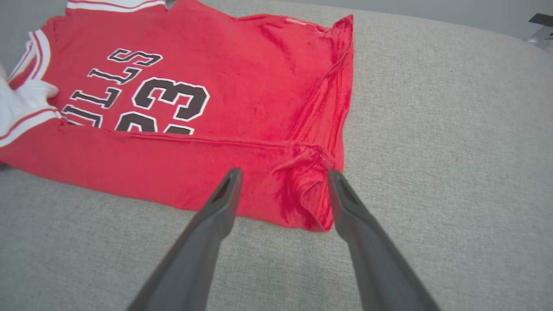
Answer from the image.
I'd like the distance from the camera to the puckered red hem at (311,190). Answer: 17.8 centimetres
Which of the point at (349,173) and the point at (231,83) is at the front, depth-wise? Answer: the point at (349,173)
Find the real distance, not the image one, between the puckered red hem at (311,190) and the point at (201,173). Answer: 10.0 centimetres
